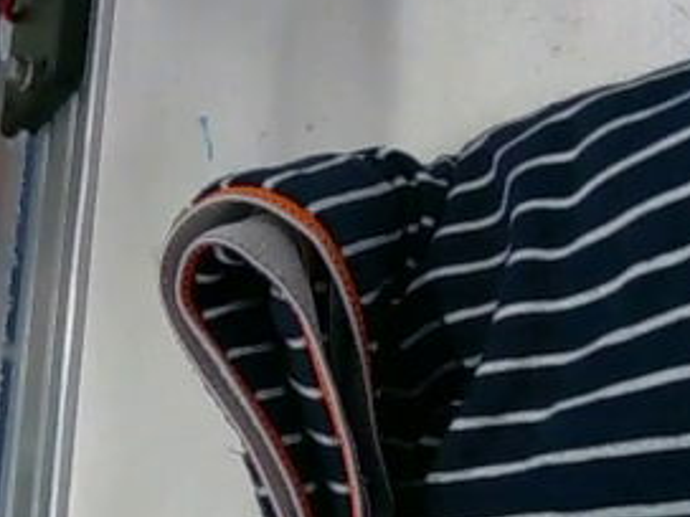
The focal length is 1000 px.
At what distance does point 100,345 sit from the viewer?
295 mm

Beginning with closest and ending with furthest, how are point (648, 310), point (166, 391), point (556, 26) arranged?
point (648, 310), point (556, 26), point (166, 391)

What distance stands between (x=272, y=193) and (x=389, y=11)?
73mm

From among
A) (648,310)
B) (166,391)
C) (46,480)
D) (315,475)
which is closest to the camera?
(648,310)

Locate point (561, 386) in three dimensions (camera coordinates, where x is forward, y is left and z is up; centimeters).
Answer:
(11.2, -2.4, -1.5)

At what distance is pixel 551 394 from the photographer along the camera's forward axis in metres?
0.113

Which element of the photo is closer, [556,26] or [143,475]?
[556,26]

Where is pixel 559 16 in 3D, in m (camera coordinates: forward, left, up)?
(0.149, -0.031, 0.035)

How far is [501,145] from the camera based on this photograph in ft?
0.449

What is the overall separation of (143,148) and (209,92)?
0.144ft

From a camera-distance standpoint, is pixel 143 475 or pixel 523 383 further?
pixel 143 475

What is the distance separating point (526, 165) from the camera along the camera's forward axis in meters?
0.128

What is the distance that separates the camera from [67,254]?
329mm

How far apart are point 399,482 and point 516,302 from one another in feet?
0.094

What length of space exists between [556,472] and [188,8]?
20.9cm

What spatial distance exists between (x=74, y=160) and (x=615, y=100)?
0.255 m

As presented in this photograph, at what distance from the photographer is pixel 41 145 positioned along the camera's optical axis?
37.8cm

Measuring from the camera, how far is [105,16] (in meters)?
0.347

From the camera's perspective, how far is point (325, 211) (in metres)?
0.132

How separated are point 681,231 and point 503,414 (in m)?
0.030

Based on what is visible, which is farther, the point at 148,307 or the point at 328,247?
the point at 148,307

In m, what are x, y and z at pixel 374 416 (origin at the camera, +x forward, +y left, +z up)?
(0.122, -0.004, -0.020)

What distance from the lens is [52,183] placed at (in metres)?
0.357
